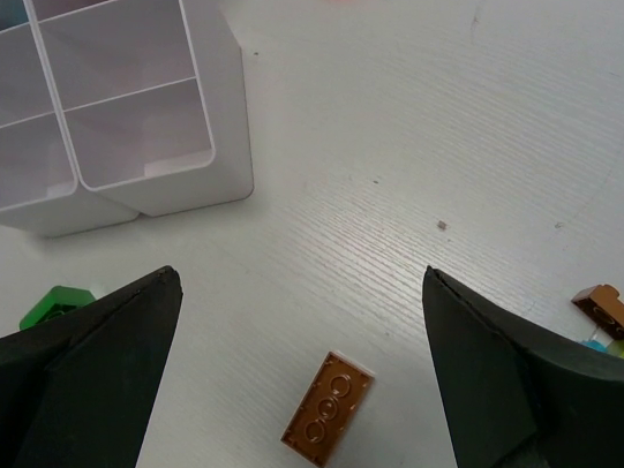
**Is the right half of the image free of the green lego located at (61, 300)?**
Yes.

**If the image were rotated by 180 degrees, would the brown lego located at (338, 389) lie to the right or left of the green lego located at (61, 300)?**
Left.

**Which half, top or bottom, does the white four-compartment container located at (100, 113) occupy after the frame is given a three-quarter turn anticlockwise?**
Top.

